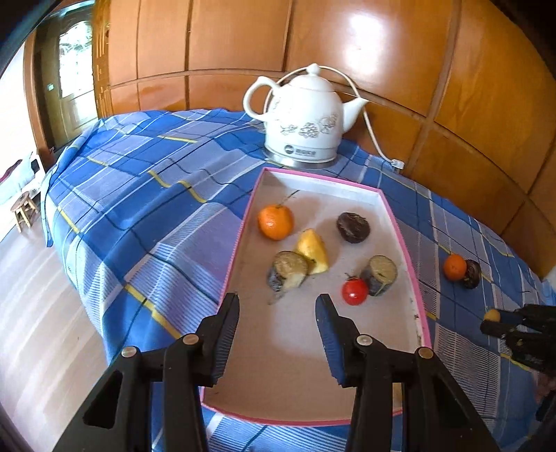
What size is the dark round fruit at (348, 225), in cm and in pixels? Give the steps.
Real span ≈ 4.4 cm
Edge pixels: (336, 219), (368, 236)
Apparent span = √((368 − 336)² + (236 − 219)²) = 36 px
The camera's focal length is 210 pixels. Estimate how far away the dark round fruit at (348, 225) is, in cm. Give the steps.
Depth = focal length × real span / apparent span = 210 × 4.4 / 36 = 25.7 cm
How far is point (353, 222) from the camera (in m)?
0.246
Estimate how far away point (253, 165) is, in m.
0.358
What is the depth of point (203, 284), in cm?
19.0
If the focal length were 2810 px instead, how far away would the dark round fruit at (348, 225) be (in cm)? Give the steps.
Depth = focal length × real span / apparent span = 2810 × 4.4 / 36 = 343.4 cm
